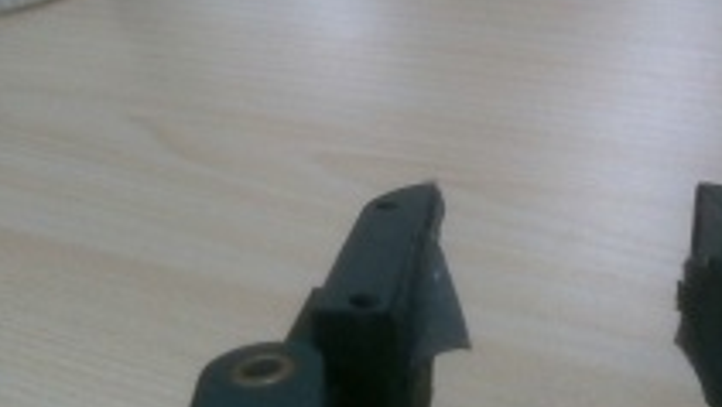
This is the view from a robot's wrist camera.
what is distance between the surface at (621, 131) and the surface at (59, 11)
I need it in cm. A string stretched from the surface at (621, 131) to the surface at (59, 11) would measure 32.1 cm.
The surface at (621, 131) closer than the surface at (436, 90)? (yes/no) yes
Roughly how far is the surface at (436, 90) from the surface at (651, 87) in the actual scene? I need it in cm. The 3D distance between the surface at (436, 90) and the surface at (651, 87) comes to 8.9 cm.
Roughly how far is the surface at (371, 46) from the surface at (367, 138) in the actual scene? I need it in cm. The distance from the surface at (371, 46) to the surface at (367, 138) is 8.4 cm.
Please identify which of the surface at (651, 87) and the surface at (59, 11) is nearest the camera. Between the surface at (651, 87) and the surface at (59, 11), the one more in the foreground is the surface at (651, 87).
